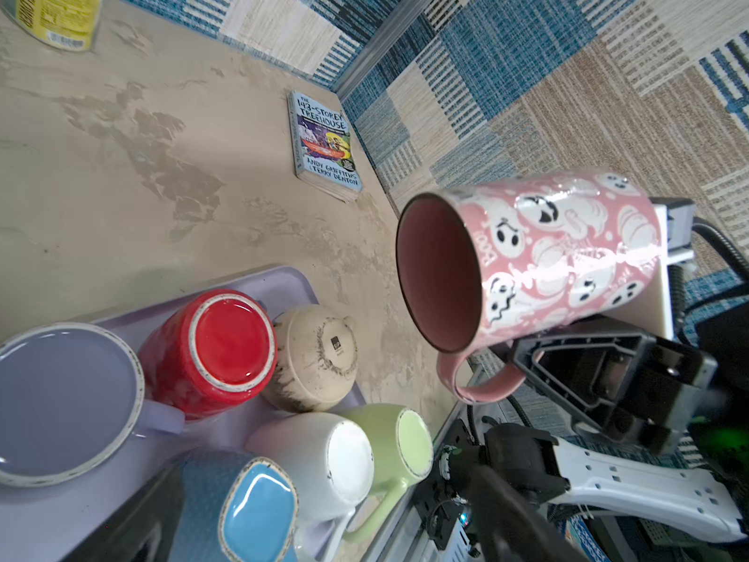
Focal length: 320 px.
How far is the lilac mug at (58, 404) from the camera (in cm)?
15.4
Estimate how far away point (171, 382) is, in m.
0.223
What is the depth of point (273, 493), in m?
0.196
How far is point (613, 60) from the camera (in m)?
0.524
